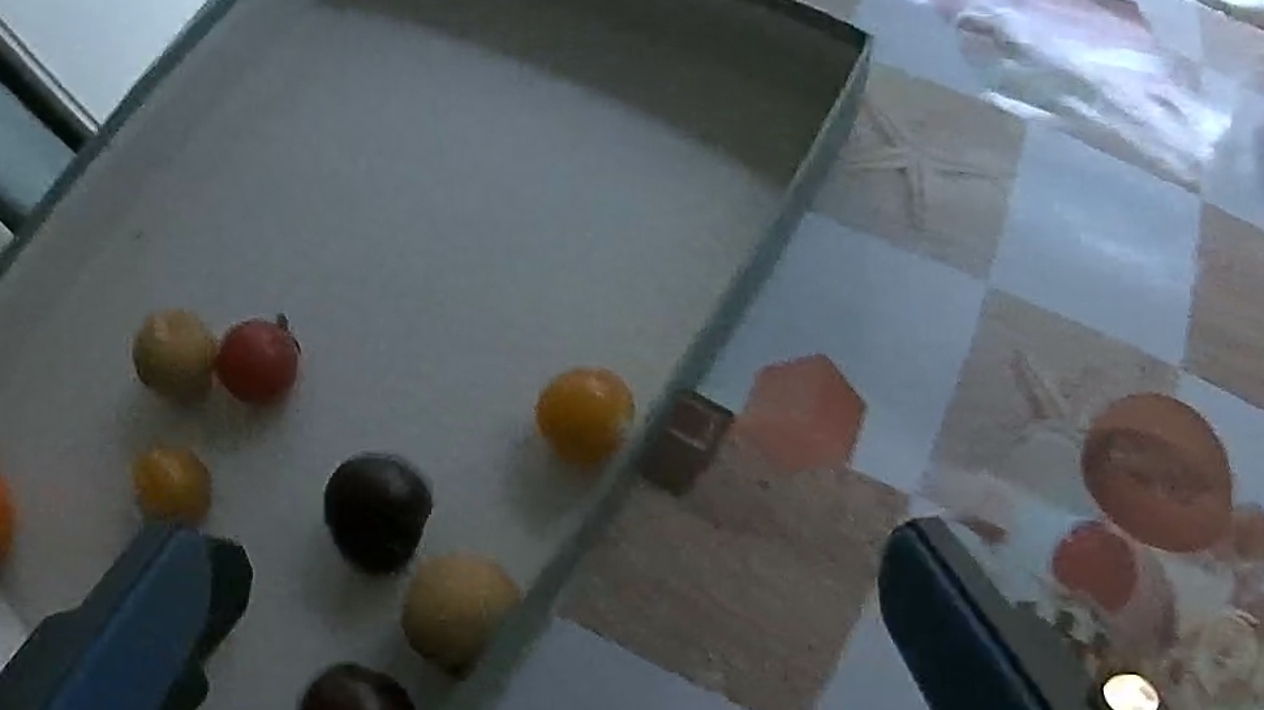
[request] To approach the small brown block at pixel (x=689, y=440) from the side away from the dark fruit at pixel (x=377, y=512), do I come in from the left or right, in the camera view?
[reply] right
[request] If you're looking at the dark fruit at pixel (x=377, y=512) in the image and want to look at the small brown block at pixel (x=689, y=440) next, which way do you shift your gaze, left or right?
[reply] right
